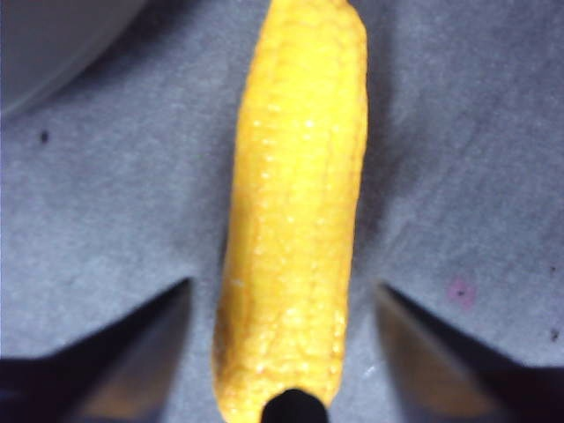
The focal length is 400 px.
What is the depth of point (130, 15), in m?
0.109
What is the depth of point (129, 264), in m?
0.148
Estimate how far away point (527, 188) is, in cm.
13.7
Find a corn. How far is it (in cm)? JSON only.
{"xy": [280, 325], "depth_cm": 10.2}
